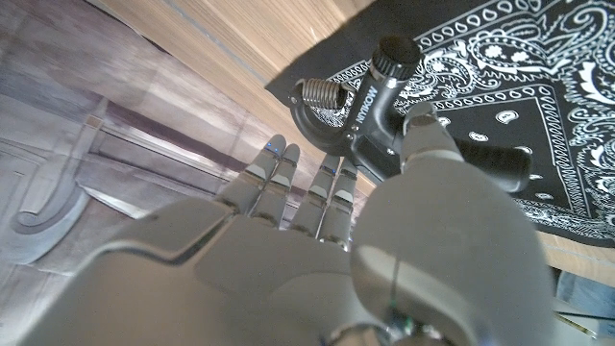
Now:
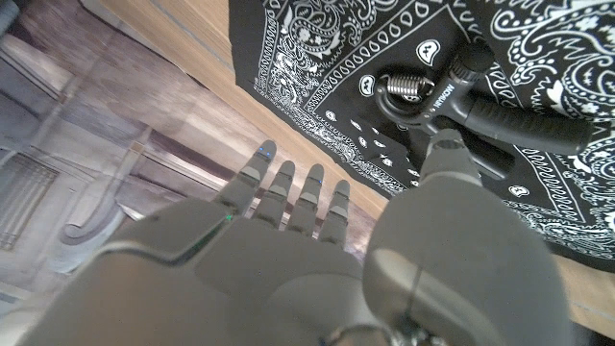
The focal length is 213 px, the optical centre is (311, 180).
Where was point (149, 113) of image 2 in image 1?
[103, 83]
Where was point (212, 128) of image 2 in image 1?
[179, 98]
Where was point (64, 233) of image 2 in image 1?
[18, 221]
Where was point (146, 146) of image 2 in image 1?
[104, 120]
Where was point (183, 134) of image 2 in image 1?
[146, 105]
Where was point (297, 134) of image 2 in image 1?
[273, 100]
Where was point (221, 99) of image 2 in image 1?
[186, 66]
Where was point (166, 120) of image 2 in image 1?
[125, 90]
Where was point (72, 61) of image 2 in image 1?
out of view
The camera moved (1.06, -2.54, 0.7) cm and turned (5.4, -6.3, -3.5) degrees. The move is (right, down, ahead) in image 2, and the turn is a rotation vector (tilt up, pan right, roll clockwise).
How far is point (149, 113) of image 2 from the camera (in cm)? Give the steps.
Same point in image 1: (103, 83)
Lens distortion: small, but non-square pixels can throw off triangulation
Depth by eye: about 56.7 cm
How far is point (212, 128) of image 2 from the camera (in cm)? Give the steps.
Same point in image 1: (179, 98)
Lens distortion: small, but non-square pixels can throw off triangulation
Depth by eye: about 62.8 cm
